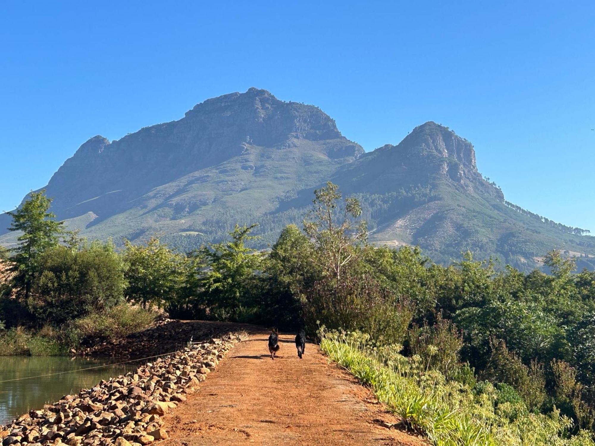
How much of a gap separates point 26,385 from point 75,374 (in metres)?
3.04

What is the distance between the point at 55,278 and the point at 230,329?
13.5 meters

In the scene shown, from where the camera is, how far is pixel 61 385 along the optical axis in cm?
2277

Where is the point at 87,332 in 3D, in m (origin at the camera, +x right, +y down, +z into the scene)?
(-14.08, 7.36, 35.56)

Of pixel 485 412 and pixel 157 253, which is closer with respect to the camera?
pixel 485 412

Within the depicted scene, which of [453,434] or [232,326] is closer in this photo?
[453,434]

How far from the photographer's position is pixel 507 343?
2988 cm

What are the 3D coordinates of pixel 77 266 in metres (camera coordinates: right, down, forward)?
(-15.26, 3.02, 36.78)

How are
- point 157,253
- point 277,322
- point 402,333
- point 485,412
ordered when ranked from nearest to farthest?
point 485,412, point 402,333, point 277,322, point 157,253

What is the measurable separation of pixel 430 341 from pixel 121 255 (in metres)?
32.4

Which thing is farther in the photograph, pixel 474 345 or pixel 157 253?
pixel 157 253

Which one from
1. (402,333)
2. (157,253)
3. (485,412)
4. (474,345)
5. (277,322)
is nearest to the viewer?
(485,412)

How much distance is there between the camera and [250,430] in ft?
26.7

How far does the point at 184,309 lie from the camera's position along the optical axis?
142 feet

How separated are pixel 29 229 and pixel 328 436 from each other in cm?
3853

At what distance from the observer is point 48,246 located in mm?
40031

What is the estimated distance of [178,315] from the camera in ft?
140

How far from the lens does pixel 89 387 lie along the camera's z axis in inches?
849

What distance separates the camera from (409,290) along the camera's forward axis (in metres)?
34.8

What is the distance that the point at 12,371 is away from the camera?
90.0 feet

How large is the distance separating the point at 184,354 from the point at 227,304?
18519 millimetres

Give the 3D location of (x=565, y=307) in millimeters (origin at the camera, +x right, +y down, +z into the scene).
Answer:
(18083, 5719, 35875)

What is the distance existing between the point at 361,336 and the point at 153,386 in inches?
271
